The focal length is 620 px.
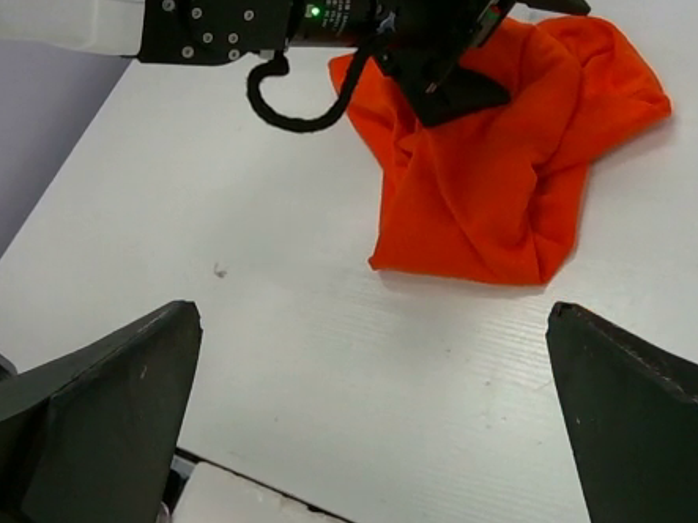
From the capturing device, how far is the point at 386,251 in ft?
1.466

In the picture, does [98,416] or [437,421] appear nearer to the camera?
[98,416]

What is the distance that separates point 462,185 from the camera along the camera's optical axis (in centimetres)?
43.2

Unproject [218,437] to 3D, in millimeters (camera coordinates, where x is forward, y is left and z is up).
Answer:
(460, 95, -127)

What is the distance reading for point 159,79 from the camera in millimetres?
713

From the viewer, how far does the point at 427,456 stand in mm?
395

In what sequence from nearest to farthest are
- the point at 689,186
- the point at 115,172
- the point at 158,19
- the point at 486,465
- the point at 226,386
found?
the point at 158,19 → the point at 486,465 → the point at 689,186 → the point at 226,386 → the point at 115,172

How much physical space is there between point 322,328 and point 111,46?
258mm

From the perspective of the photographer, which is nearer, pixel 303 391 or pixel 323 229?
pixel 303 391

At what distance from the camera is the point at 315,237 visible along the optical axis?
0.513 metres

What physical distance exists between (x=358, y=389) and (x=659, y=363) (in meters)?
0.347

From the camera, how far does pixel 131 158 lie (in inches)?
25.96

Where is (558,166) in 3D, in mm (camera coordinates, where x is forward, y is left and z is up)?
(434, -149, 68)

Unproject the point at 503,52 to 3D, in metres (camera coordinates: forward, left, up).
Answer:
(0.447, -0.114, 0.154)

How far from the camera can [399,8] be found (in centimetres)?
36.1

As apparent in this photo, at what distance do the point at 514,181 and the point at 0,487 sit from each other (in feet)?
1.249

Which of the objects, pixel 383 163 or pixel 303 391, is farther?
pixel 383 163

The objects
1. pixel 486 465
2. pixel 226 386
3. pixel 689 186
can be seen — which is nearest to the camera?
pixel 486 465

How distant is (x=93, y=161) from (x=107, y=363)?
25.13 inches

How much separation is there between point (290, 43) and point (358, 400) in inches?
9.36

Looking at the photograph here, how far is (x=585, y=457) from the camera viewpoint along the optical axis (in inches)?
4.80

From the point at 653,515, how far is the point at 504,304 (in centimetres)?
33.6

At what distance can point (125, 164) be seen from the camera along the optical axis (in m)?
0.660
